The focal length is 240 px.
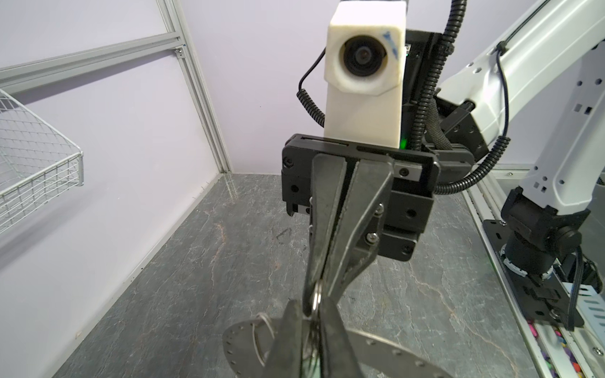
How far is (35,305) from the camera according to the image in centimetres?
41.3

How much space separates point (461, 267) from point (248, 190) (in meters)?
0.557

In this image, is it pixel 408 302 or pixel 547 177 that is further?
pixel 408 302

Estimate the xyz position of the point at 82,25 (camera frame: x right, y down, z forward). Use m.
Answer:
(-0.412, -0.287, 0.440)

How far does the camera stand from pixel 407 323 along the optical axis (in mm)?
391

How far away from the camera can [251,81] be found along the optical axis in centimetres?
68.4

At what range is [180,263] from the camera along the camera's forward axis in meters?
0.551

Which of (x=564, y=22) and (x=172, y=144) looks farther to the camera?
(x=172, y=144)

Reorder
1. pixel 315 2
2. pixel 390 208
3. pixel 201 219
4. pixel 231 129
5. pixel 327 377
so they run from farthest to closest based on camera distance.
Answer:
1. pixel 231 129
2. pixel 201 219
3. pixel 315 2
4. pixel 390 208
5. pixel 327 377

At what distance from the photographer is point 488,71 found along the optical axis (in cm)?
21.6

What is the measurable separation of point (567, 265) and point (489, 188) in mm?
224

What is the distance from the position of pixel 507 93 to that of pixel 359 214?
19.9cm

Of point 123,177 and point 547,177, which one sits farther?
point 123,177

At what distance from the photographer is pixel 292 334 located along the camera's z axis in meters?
0.077

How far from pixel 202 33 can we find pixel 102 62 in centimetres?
28.0

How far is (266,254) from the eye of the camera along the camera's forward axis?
1.759ft

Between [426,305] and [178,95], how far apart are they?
0.758 m

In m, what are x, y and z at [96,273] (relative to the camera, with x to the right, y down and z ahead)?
(-0.414, 0.158, 0.496)

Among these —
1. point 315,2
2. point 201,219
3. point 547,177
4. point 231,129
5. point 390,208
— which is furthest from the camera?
point 231,129

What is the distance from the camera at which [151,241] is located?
607 mm

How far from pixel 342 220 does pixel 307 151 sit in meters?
0.051

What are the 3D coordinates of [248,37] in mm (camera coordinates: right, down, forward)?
(-142, -375, 619)

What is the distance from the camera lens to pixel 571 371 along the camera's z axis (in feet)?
1.059
